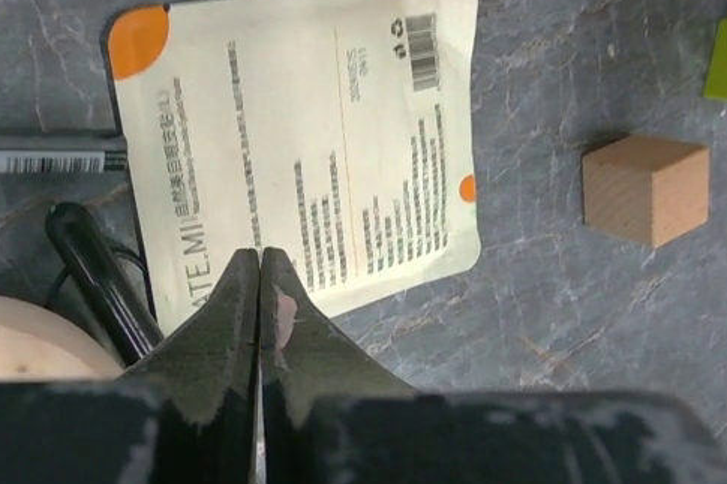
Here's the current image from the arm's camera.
The distance from the camera to the sachet comes out to 0.19 m.
Compared with the jaws, the sachet is off to the right.
